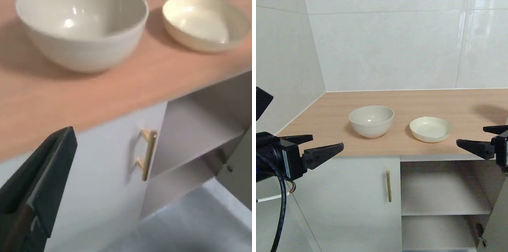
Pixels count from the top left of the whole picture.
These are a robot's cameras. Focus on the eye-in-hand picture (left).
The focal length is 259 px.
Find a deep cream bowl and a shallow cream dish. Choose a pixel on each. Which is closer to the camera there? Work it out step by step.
Deep cream bowl: at (81, 31), depth ≈ 36.2 cm
Shallow cream dish: at (207, 23), depth ≈ 44.7 cm
Compare the depths: 36.2 < 44.7
Answer: deep cream bowl
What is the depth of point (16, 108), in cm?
28.6
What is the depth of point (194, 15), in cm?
44.9
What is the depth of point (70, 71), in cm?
32.9
